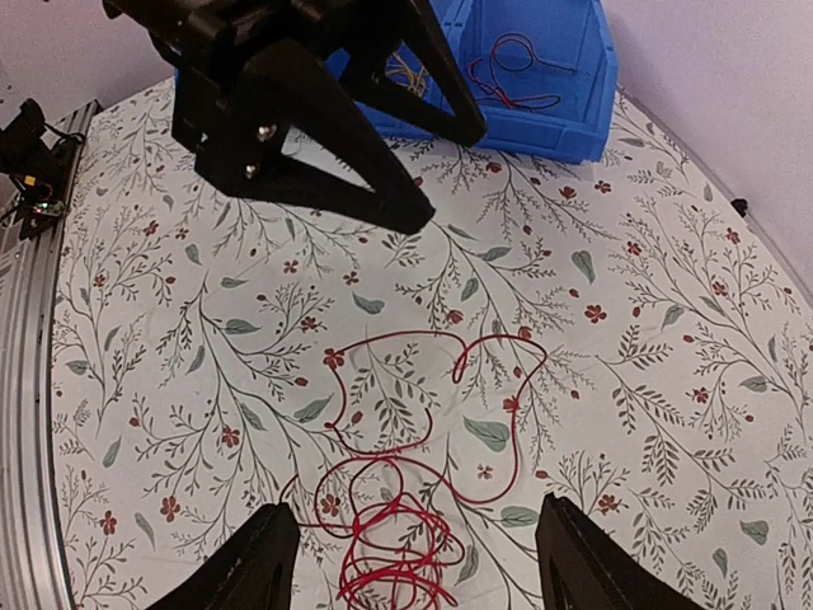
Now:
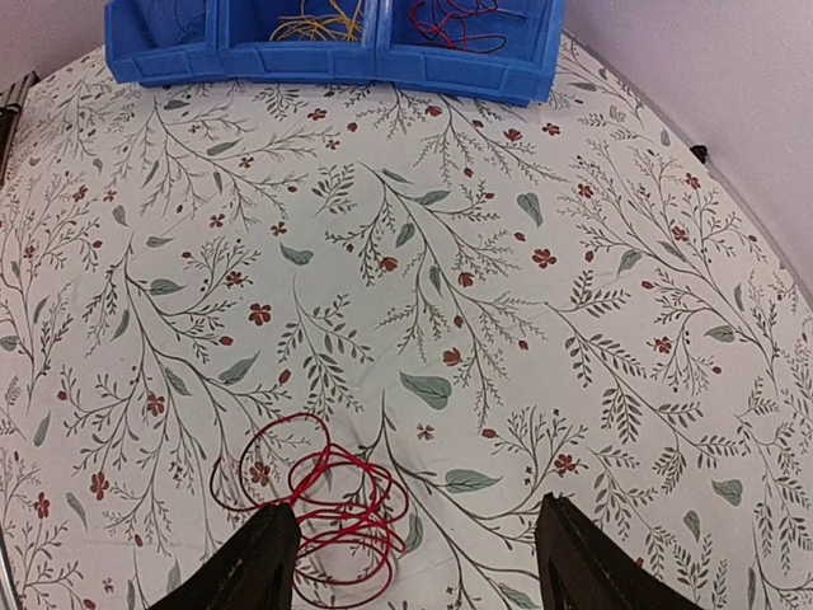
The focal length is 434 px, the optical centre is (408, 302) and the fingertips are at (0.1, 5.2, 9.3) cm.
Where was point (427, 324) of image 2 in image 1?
[489, 374]
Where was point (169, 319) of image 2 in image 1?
[245, 358]
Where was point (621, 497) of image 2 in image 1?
[657, 534]
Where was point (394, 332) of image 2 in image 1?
[459, 380]
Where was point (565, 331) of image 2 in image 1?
[613, 382]
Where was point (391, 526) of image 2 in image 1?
[450, 556]
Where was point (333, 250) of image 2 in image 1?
[403, 302]
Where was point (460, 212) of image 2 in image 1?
[520, 269]
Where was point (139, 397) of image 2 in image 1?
[214, 429]
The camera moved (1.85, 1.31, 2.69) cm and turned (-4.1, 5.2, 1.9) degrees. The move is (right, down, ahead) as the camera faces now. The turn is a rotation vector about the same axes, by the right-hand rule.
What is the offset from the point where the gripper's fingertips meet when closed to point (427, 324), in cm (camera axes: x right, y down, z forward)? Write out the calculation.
Same point in image 1: (489, 374)
Lens distortion: too large to triangulate
Depth ≈ 27.5 cm
Right of the camera = (x − centre x) × depth / focal length = (427 − 408) × 27.5 / 434 = 1.2 cm
Down from the camera = (y − centre y) × depth / focal length = (324 − 302) × 27.5 / 434 = 1.4 cm
Offset = (right, down, depth) − fingertips = (1.2, 1.4, 27.5) − (0.1, 5.2, 9.3) = (1.1, -3.8, 18.2) cm
Between the fingers? no
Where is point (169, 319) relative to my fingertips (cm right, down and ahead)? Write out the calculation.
Same point in image 1: (245, 358)
Lens distortion: too large to triangulate
Depth ≈ 27.6 cm
Right of the camera ≈ -17.0 cm
Down from the camera ≈ 1.2 cm
Offset = (right, down, depth) − fingertips = (-17.0, 1.2, 27.6) − (0.1, 5.2, 9.3) = (-17.1, -4.0, 18.3) cm
Between the fingers? no
